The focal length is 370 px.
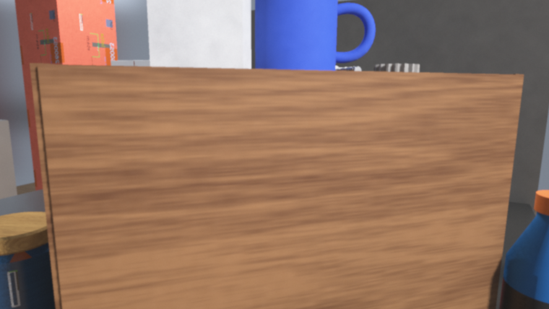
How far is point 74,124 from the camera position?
0.184 m

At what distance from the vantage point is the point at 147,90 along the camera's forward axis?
0.192 meters

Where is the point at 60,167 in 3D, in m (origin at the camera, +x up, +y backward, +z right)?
(-0.006, -0.185, -0.106)

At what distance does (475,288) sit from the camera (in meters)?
0.292

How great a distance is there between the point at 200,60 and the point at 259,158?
0.364 feet

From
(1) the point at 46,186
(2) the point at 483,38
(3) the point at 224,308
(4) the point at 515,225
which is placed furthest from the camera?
(2) the point at 483,38

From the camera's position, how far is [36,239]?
0.308m

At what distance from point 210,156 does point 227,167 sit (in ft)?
0.039

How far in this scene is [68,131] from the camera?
0.603ft

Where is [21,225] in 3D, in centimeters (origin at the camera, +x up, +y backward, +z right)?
(-6.1, -31.8, -21.6)

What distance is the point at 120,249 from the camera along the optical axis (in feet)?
0.660

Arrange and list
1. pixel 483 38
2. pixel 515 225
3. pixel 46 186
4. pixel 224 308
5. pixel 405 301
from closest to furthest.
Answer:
pixel 46 186 < pixel 224 308 < pixel 405 301 < pixel 515 225 < pixel 483 38

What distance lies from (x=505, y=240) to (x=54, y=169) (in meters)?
0.707

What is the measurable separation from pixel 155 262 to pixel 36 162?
1.863 metres

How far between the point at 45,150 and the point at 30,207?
2.511 feet

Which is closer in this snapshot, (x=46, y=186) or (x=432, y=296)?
(x=46, y=186)

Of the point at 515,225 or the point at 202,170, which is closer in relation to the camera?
the point at 202,170

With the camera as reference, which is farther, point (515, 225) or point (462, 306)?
point (515, 225)

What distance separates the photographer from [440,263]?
10.87 inches

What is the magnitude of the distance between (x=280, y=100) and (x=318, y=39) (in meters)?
0.130

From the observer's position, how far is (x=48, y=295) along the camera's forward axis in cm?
31.8

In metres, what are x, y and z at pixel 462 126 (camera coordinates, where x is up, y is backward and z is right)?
(0.019, -0.261, 0.131)

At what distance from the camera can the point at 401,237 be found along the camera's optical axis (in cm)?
26.0
